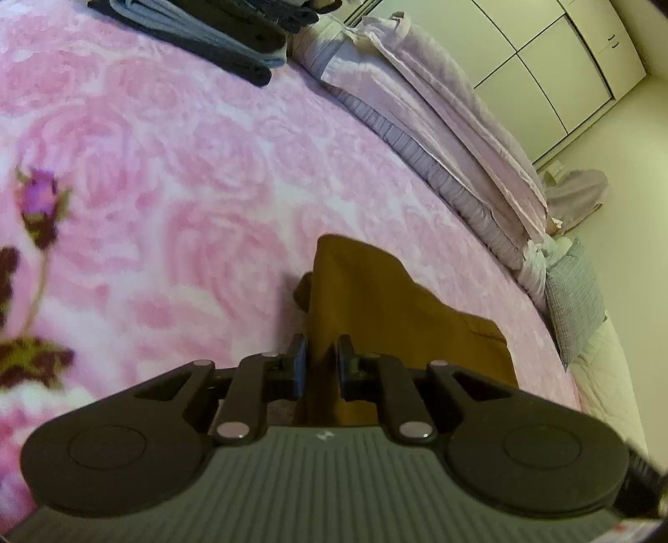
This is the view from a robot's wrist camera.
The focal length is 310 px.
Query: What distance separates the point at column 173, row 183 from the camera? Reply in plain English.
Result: Approximately 19.0 cm.
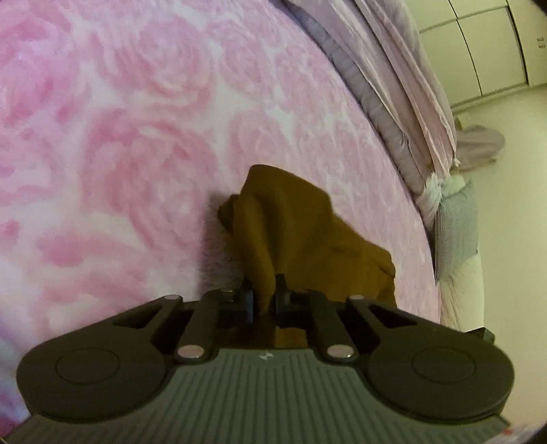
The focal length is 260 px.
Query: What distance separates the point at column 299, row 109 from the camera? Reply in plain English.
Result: Approximately 32.4 cm.
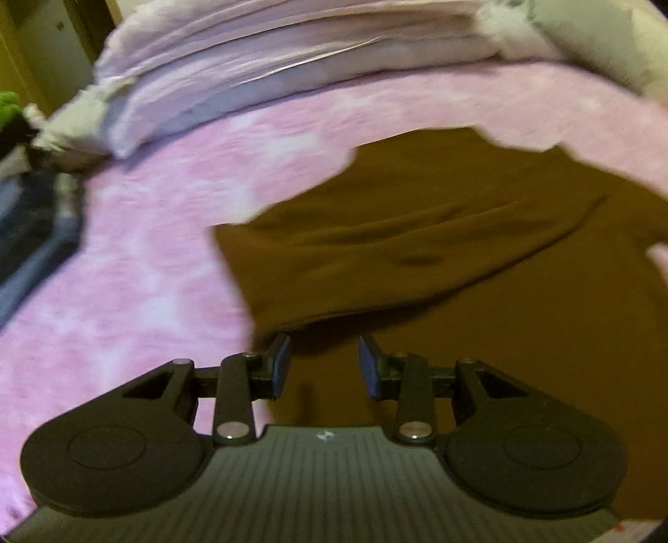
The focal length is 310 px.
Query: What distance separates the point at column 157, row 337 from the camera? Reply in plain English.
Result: Approximately 24.7 cm.
